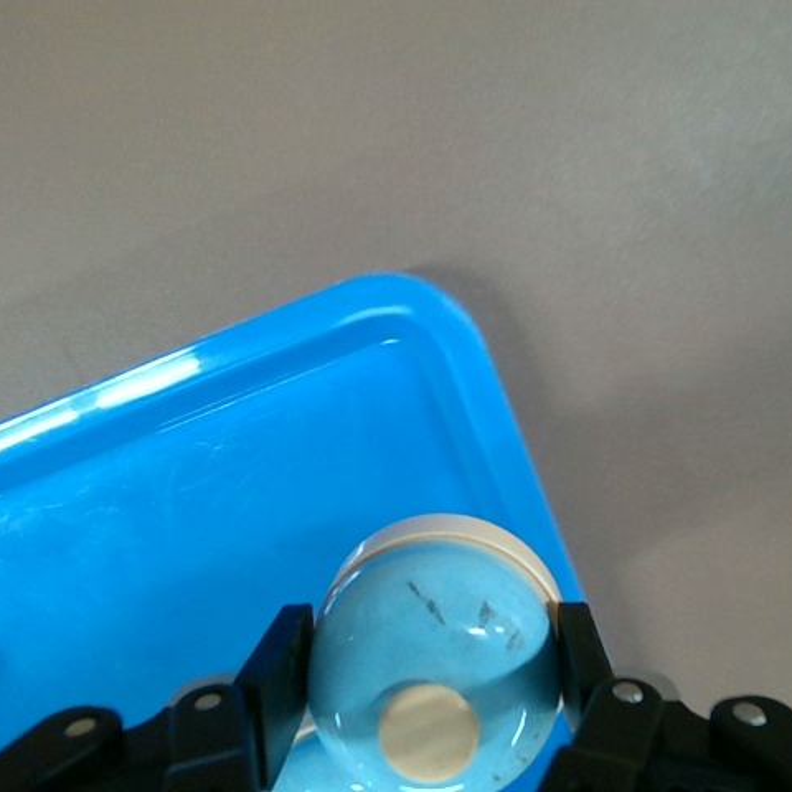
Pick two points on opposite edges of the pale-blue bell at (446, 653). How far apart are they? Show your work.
Physical size ≈ 5.3 cm
Edges: (311, 653), (556, 653)
Size in pixels = 556 − 311 = 245 px
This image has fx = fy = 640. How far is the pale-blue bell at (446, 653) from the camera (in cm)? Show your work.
Depth = focal length × physical size ÷ size in pixels = 640 × 5.3 ÷ 245 = 13.8 cm
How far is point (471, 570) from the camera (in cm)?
13.7
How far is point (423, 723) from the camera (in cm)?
12.4
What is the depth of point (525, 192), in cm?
24.7
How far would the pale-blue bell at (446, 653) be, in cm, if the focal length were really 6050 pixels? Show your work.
Depth = focal length × physical size ÷ size in pixels = 6050 × 5.3 ÷ 245 = 130.9 cm
